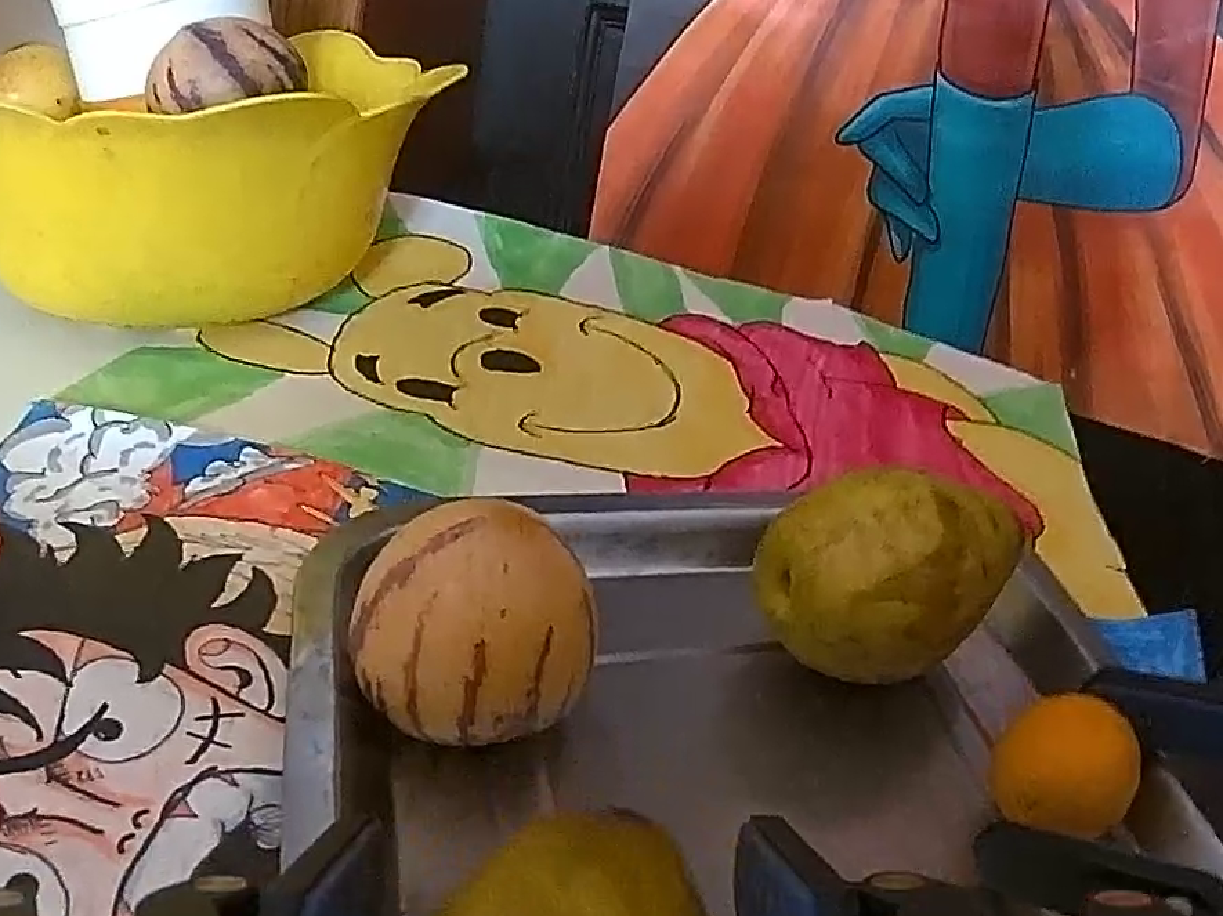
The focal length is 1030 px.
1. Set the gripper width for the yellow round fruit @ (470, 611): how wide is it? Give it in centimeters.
about 5.0 centimeters
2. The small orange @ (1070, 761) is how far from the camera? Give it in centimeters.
about 19.3 centimeters
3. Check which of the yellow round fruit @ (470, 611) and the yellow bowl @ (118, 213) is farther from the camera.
the yellow bowl
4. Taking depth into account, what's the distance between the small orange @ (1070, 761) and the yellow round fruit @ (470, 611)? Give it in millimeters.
about 127 millimeters
